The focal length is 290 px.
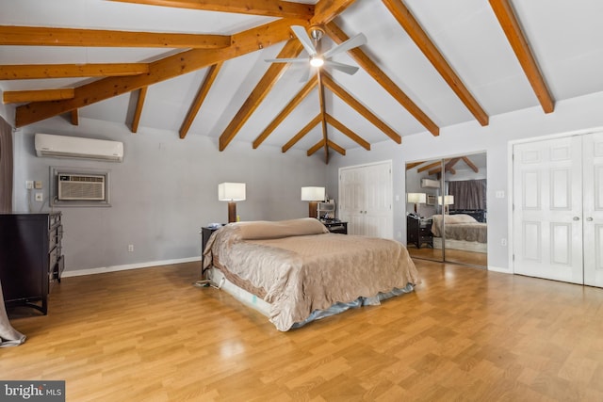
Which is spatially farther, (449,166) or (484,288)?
(449,166)

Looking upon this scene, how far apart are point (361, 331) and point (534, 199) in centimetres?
366

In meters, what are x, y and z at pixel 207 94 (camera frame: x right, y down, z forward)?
(-1.48, -1.68, 4.51)

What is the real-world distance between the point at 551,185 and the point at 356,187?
363 cm

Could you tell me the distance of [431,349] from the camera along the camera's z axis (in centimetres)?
211

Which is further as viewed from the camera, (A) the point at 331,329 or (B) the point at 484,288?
(B) the point at 484,288

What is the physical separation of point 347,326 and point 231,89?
12.4 ft

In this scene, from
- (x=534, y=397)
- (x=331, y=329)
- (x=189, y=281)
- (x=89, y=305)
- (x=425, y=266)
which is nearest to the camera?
(x=534, y=397)

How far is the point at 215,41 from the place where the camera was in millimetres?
3197

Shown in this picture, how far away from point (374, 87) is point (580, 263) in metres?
3.79

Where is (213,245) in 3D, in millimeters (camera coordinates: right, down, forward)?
(-1184, 595, 3844)

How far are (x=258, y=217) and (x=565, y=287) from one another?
17.2 ft

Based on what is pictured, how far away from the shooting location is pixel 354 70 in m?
3.38

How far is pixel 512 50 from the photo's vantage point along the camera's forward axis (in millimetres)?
3320

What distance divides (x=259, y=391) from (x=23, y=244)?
8.93 ft

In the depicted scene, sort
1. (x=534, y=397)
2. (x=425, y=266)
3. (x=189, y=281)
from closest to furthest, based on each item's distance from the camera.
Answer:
(x=534, y=397) → (x=189, y=281) → (x=425, y=266)

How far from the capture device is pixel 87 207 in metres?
4.55

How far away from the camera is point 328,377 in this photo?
179cm

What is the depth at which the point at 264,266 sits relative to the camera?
2.77 metres

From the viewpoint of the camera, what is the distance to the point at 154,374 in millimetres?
1833

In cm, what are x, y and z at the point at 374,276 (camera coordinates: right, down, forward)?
(79, 82, 310)

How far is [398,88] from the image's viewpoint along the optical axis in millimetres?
4414

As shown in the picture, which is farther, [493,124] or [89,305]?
[493,124]
